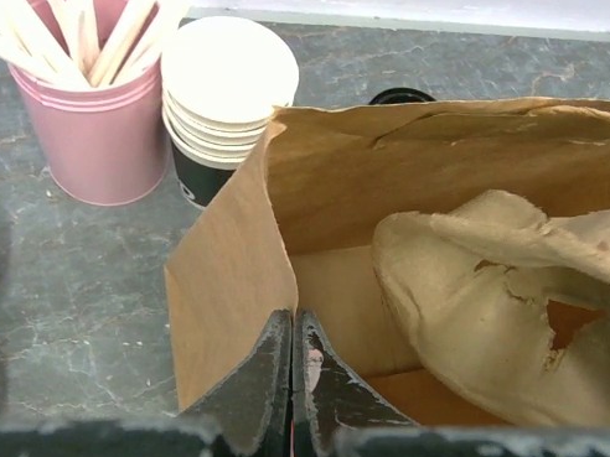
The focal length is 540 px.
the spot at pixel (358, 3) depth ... 0.630 m
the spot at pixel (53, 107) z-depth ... 0.343 m
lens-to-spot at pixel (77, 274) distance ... 0.437 m
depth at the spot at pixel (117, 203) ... 0.467 m
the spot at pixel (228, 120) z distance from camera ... 0.343 m
